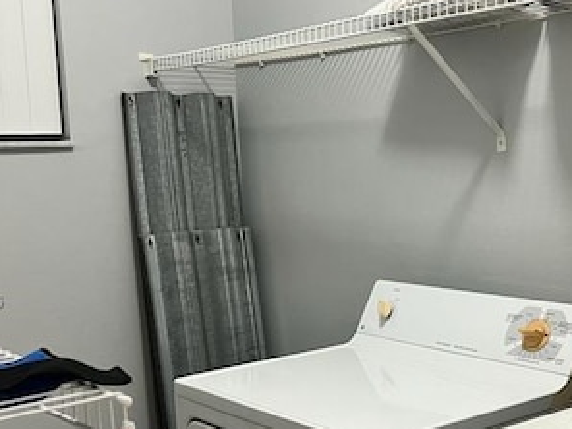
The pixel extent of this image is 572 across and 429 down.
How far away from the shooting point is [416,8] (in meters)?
1.98

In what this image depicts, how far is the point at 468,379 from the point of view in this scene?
1.97 meters

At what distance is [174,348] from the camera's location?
9.19 ft

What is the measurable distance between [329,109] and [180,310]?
755 millimetres

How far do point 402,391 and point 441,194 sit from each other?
0.64 meters

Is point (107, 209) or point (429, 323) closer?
point (429, 323)

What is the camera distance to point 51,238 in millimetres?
2728

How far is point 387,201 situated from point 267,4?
31.4 inches

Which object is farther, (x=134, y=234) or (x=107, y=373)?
(x=134, y=234)

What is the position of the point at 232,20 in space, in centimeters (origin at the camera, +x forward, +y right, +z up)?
(310, -17, 63)

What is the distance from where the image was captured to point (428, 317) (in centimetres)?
225

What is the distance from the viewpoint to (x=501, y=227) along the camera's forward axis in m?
2.20

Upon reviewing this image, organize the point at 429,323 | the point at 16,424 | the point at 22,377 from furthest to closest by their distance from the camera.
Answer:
the point at 16,424
the point at 429,323
the point at 22,377

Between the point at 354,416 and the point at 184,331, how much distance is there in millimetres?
1173

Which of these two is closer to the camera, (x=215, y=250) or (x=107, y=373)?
(x=107, y=373)

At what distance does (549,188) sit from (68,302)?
4.73ft

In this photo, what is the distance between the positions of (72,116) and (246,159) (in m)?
0.58

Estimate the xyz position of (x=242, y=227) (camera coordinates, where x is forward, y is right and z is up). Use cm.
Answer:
(303, -14, -4)

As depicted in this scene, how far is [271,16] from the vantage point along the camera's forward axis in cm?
292

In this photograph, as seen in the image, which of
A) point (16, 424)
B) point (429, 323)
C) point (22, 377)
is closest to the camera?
point (22, 377)

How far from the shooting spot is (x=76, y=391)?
1296 millimetres

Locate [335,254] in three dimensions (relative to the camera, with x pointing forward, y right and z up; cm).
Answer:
(274, 15, -12)

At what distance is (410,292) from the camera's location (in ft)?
7.68
